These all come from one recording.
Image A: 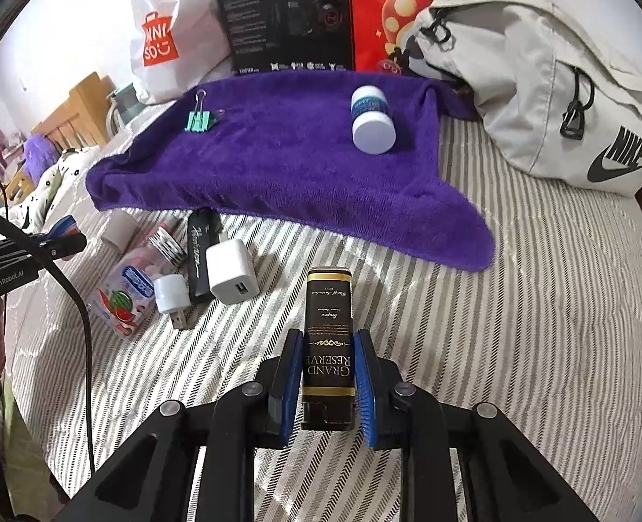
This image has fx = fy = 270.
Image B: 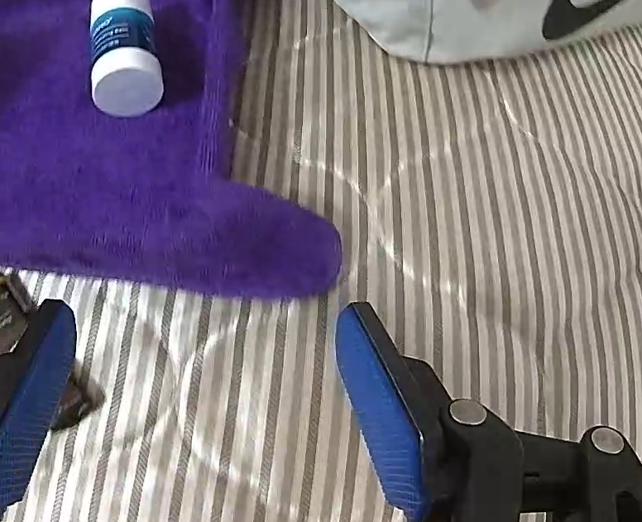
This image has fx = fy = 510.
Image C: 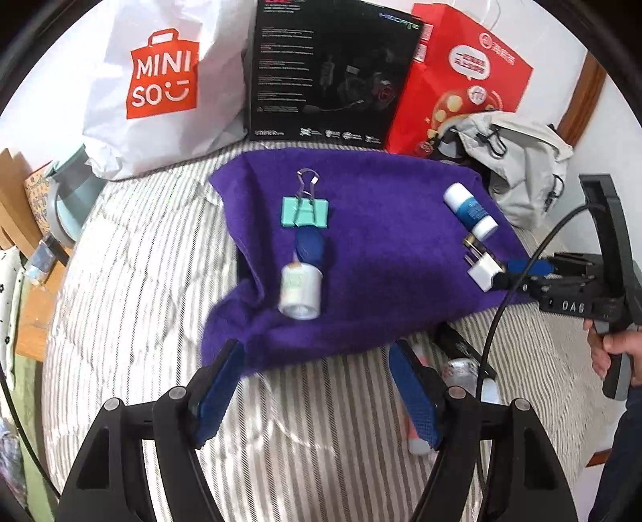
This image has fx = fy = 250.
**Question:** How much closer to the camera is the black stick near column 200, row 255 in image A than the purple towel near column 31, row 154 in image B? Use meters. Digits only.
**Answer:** 0.053

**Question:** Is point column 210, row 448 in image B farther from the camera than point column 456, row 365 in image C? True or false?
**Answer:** True

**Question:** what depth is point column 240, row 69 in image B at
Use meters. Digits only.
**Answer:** 0.249

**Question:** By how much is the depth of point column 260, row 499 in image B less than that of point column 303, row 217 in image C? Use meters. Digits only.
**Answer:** 0.048

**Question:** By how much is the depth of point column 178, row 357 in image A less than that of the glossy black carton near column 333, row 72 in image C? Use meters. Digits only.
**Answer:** 0.087

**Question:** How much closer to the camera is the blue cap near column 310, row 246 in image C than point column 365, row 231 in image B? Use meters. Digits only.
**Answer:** 0.047

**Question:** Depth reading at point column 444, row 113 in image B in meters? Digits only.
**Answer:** 0.252

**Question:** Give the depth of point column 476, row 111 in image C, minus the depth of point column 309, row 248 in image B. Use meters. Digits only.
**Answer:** 0.051

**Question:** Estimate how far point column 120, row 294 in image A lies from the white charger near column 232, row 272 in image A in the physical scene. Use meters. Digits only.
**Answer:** 0.086

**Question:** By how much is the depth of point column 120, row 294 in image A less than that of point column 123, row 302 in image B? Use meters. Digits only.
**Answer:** 0.060

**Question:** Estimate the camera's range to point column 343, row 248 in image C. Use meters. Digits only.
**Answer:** 0.224

